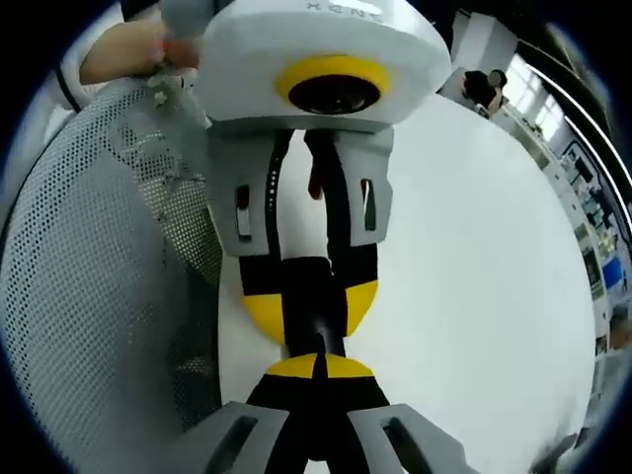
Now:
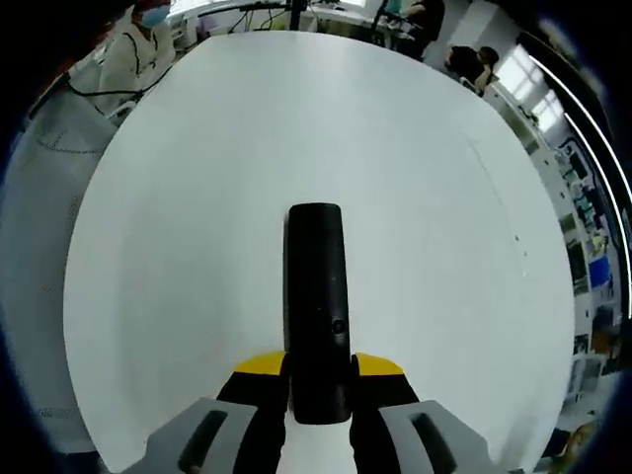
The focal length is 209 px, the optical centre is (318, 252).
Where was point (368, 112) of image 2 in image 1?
[476, 185]
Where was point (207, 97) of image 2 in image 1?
hidden
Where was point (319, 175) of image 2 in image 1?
[479, 251]
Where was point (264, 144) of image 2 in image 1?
[443, 223]
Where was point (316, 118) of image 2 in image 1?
[457, 195]
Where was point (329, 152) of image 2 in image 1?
[477, 231]
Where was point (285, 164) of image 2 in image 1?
[462, 243]
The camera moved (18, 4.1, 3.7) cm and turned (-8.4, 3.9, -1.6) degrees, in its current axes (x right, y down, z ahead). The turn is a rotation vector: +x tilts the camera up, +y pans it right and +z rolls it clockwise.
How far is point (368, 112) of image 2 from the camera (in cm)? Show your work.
Match in image 1: (476, 185)
Lens distortion: too large to triangulate
Estimated depth: about 21.8 cm
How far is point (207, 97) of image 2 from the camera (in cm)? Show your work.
Match in image 1: hidden, so can't triangulate
Estimated depth: about 18.7 cm
